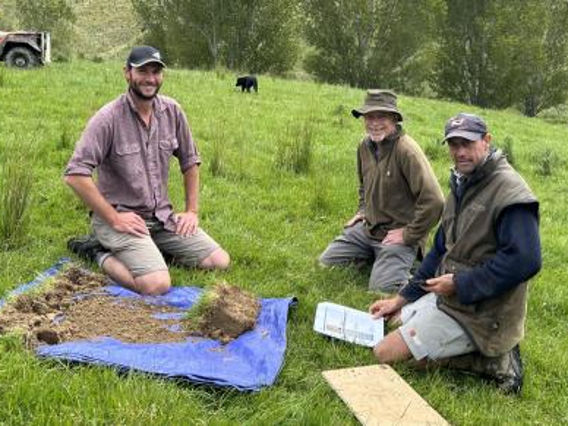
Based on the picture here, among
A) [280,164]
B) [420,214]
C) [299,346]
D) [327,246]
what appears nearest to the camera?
[299,346]

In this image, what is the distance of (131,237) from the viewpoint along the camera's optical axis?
4702mm

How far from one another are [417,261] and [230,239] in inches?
64.9

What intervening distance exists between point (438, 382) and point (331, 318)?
86cm

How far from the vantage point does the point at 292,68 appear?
31374mm

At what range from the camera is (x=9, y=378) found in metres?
3.06

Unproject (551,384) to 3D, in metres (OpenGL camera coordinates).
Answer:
(1.59, -1.02, -3.86)

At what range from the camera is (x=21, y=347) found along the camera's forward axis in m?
3.30

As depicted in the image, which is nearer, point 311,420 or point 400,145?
point 311,420

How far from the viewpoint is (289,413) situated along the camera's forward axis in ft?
10.4

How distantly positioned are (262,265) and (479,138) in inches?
92.9

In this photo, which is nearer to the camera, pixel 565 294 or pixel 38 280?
pixel 38 280

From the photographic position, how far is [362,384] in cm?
343

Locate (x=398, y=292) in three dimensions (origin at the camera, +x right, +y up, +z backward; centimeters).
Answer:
(81, -56, -457)

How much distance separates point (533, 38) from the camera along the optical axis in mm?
26836

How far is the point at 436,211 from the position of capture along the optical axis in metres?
4.93

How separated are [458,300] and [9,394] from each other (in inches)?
93.5

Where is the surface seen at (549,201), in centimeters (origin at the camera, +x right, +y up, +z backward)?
(362, 16, -887)

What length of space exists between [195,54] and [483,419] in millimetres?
29288

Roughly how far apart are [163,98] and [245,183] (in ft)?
8.49

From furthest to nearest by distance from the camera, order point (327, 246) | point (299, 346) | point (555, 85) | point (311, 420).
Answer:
point (555, 85)
point (327, 246)
point (299, 346)
point (311, 420)

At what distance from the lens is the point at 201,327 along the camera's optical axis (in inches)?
153

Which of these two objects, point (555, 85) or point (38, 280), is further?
point (555, 85)
